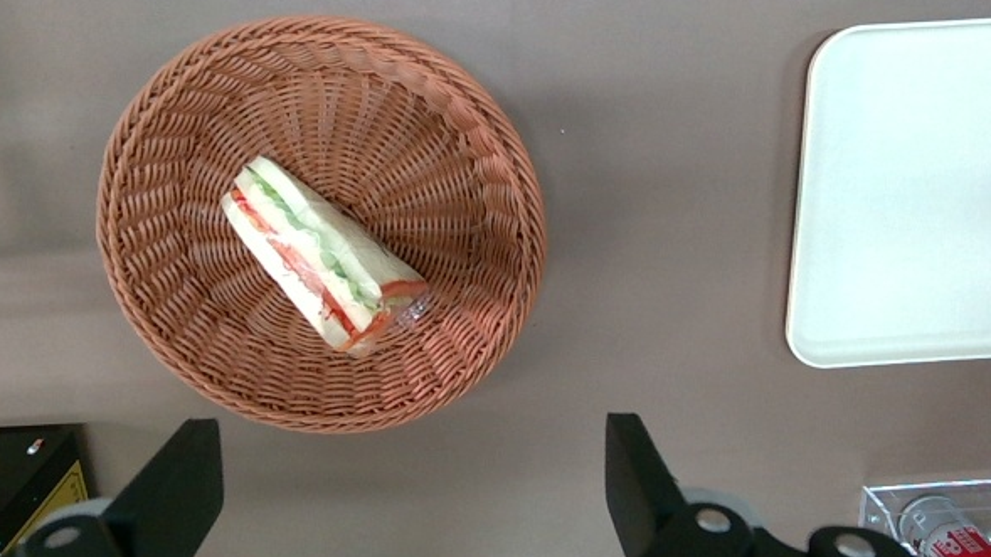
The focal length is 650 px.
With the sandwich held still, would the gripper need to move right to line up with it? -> No
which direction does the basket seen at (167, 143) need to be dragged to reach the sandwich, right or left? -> Right
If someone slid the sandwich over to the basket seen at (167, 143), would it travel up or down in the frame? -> Up
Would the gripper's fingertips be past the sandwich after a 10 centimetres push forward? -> No
